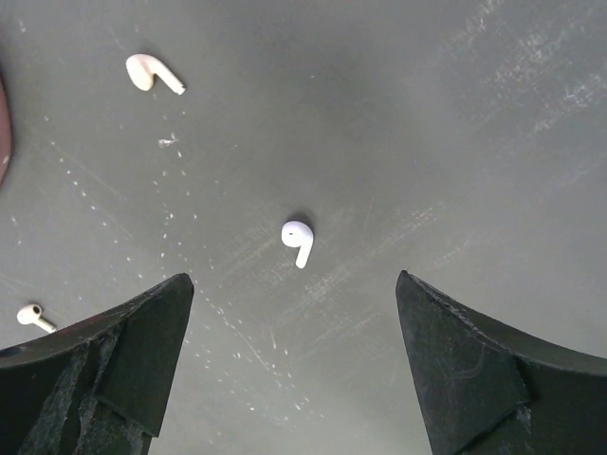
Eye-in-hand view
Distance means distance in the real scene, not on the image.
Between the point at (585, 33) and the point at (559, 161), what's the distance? 53 mm
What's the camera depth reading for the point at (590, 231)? 183 mm
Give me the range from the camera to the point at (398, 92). 179 mm
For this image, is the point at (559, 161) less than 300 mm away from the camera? yep
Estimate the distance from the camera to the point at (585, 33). 152 mm
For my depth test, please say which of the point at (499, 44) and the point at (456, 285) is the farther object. the point at (456, 285)
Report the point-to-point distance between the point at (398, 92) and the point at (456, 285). 112 mm
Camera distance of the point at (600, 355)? 208 mm
